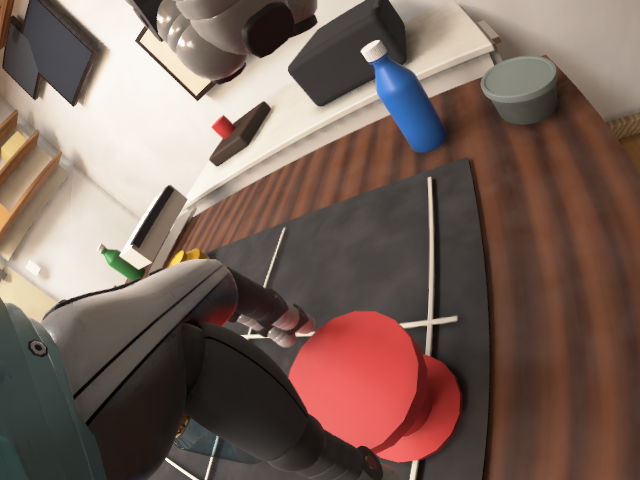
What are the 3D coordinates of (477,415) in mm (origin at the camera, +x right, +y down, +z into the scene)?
(113, 125, 185)

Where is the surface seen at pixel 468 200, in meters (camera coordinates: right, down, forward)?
(0.155, -0.041, 0.307)

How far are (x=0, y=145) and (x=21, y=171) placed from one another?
0.301 metres

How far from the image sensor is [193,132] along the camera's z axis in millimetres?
1600

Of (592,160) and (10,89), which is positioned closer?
(592,160)

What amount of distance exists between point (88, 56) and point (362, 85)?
4.889 ft

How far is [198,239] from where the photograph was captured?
2.527ft

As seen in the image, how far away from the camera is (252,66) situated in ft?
4.044

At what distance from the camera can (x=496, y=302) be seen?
0.233 meters

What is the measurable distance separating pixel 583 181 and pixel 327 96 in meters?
0.668

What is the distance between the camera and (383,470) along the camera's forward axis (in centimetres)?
10.4

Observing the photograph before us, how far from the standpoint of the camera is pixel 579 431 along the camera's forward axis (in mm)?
133

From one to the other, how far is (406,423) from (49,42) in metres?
2.163

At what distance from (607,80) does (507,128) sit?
1.214 m

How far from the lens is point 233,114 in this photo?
1464mm

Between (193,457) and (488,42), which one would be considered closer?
(193,457)

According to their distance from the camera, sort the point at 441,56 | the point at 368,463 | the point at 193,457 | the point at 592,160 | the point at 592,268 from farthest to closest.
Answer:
the point at 441,56, the point at 193,457, the point at 592,160, the point at 592,268, the point at 368,463

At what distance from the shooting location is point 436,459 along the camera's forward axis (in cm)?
18.1

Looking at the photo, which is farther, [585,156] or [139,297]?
[585,156]

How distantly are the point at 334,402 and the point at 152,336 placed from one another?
130 mm

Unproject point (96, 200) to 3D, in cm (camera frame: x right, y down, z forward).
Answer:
(-183.3, -32.4, 215.5)

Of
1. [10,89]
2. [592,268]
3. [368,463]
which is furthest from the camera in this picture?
[10,89]

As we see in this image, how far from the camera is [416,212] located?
346 millimetres
